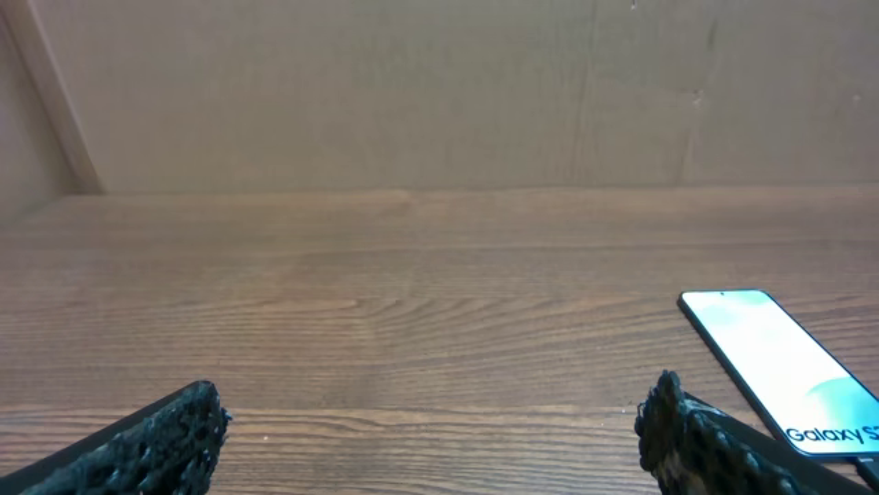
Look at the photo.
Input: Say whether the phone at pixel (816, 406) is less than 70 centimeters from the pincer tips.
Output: yes
